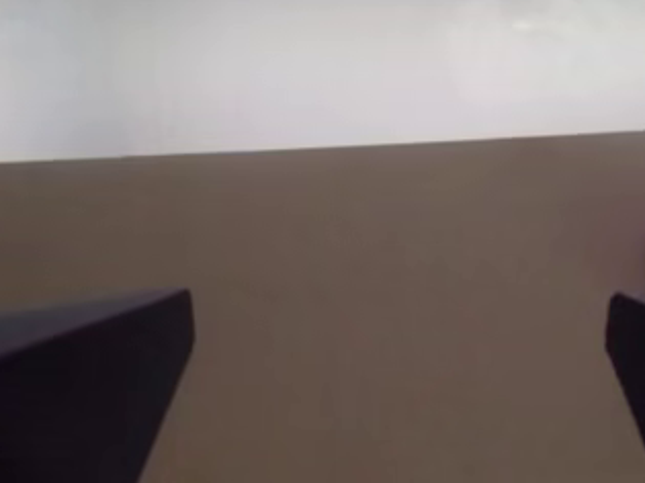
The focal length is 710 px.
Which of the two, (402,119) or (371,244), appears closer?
(371,244)

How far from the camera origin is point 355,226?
1.918 feet

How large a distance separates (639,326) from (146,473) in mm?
406

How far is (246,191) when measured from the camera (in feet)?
1.96

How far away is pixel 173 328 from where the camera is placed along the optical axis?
0.10m

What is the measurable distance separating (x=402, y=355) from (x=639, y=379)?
1.386ft

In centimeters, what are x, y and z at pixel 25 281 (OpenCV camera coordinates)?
(-23.1, 3.7, 51.8)

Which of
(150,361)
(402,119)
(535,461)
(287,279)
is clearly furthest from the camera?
(402,119)

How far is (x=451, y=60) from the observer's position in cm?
74.1

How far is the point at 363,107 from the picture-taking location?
0.78 meters

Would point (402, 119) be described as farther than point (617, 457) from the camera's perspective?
Yes

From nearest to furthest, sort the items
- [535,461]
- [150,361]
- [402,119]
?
[150,361]
[535,461]
[402,119]

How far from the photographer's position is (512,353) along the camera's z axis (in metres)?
0.52

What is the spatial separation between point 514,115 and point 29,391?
81.5cm

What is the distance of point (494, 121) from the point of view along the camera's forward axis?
82.5 cm

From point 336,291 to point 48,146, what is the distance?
40.5cm

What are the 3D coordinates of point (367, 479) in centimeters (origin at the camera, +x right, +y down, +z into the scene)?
(2.7, 16.1, 45.5)

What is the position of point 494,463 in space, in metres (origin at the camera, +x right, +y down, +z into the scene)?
(0.115, 0.158, 0.467)

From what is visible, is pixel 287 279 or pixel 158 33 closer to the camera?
pixel 287 279

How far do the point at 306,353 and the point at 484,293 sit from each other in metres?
0.15

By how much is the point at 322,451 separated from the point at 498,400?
134mm

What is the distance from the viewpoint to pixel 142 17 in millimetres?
642

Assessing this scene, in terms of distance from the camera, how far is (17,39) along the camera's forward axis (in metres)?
0.64
